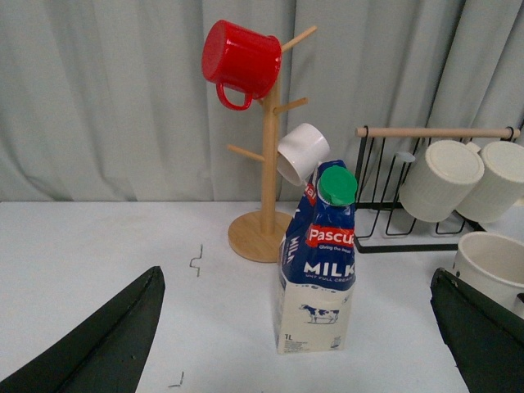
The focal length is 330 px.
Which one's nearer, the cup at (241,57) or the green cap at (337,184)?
green cap
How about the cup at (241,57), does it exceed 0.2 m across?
No.
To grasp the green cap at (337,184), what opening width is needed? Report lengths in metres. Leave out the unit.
0.031
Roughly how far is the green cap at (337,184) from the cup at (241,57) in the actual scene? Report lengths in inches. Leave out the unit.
7.2
